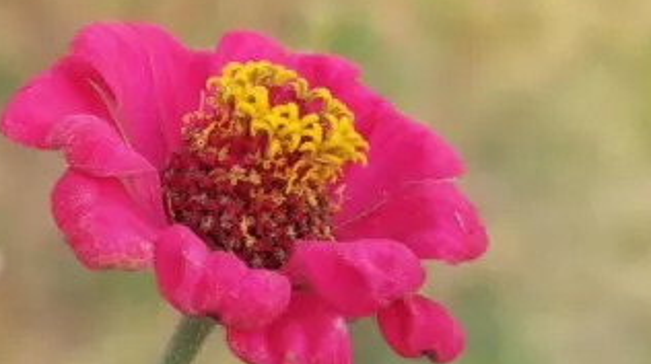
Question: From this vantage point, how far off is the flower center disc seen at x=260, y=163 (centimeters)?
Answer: About 23.3 centimeters from the camera.

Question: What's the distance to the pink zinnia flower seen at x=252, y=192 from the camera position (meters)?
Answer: Roughly 0.233 meters.

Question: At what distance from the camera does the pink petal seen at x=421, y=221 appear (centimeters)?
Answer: The depth is 23.3 centimeters.

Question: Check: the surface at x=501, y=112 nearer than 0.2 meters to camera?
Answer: No

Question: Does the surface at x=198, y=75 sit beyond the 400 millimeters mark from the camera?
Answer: No

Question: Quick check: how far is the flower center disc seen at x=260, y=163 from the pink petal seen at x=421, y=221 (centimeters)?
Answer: Best guess: 1.8 centimeters.

